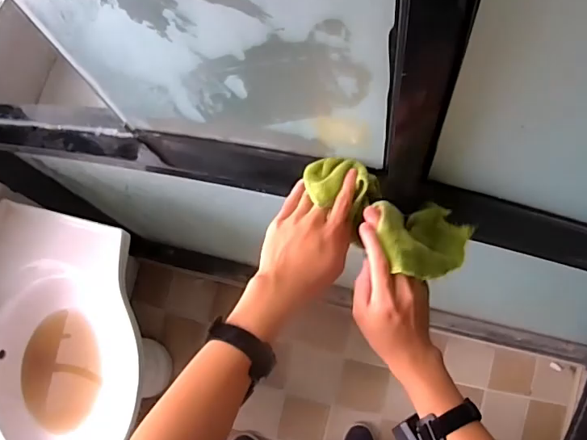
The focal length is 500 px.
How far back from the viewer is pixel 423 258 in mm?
479

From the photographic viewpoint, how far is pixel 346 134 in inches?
20.49

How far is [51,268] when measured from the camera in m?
0.897

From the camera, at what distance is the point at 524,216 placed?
0.535 m

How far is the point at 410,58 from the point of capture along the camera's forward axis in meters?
0.343

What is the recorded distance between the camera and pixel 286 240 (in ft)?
1.716

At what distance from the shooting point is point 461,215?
556 mm

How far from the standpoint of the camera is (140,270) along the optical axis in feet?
5.237

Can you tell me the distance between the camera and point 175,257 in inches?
60.07
